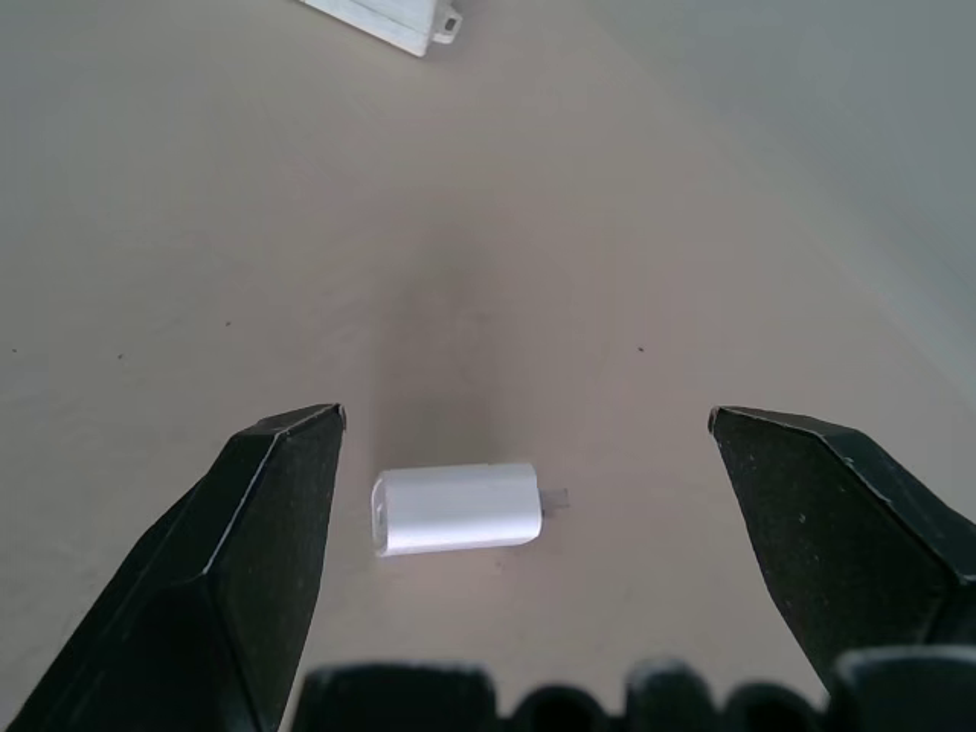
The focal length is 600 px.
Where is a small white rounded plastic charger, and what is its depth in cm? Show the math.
Position in the image: (456, 508)
Edges: (465, 465), (471, 548)
Size in the image = sqrt((471 - 465)**2 + (548 - 465)**2) = 83 px
Real size ~ 2.6 cm
Depth = focal length * real size / size in the image = 600 * 2.6 / 83 = 18.8 cm
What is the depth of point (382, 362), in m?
0.224
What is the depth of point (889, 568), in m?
0.063
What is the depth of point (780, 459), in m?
0.083
